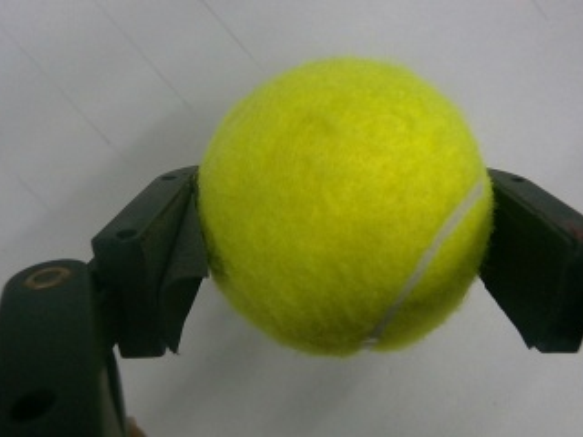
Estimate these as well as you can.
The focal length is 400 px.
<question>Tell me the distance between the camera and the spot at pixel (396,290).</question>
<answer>62 mm</answer>
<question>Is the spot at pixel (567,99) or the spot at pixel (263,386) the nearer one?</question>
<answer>The spot at pixel (263,386)</answer>
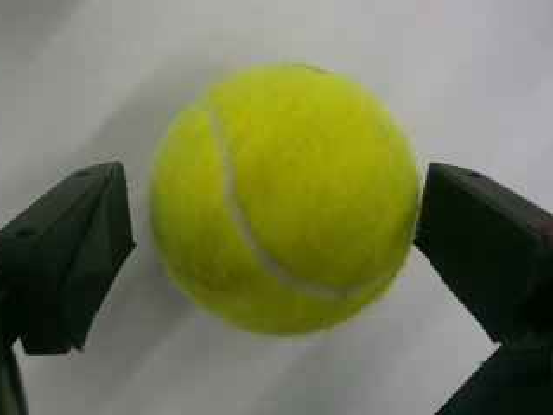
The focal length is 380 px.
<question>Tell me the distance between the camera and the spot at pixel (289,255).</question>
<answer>74 mm</answer>
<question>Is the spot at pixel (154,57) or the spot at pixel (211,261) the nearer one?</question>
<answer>The spot at pixel (211,261)</answer>
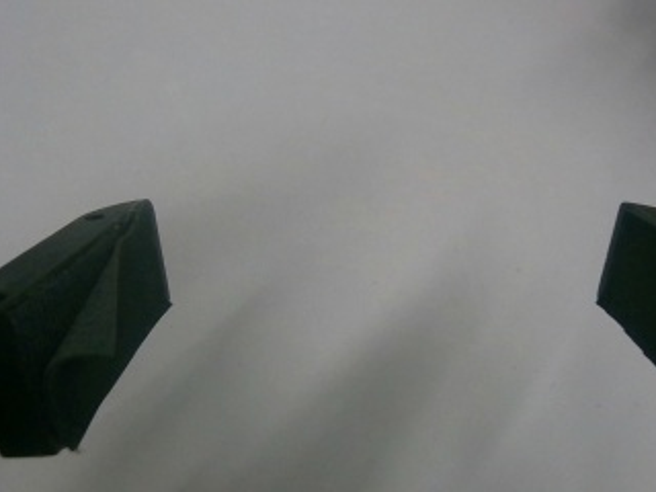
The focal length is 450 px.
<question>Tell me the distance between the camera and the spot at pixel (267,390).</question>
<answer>115 mm</answer>
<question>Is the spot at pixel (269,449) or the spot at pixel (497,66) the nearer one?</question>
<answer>The spot at pixel (269,449)</answer>
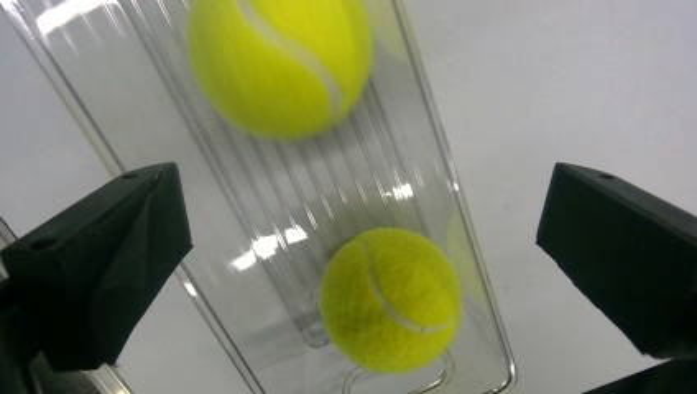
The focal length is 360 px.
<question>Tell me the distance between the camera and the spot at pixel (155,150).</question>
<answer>175 mm</answer>
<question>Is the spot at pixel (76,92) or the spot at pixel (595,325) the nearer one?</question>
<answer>The spot at pixel (76,92)</answer>
